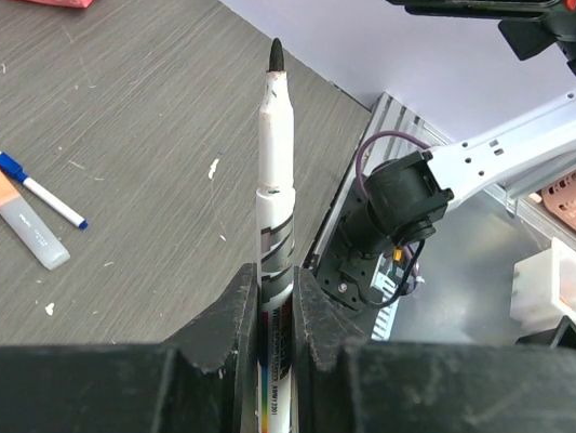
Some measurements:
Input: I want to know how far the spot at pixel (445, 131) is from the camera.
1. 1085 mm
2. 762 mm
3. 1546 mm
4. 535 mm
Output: 2
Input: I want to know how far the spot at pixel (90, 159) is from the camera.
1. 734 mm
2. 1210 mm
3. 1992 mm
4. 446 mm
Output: 4
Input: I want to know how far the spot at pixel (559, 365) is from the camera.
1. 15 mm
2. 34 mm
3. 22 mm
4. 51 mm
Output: 2
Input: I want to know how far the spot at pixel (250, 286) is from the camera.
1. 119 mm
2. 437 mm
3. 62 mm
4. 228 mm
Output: 1
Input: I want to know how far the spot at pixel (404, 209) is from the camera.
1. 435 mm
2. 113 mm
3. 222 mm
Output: 1
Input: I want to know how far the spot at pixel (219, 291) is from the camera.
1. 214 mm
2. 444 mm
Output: 2
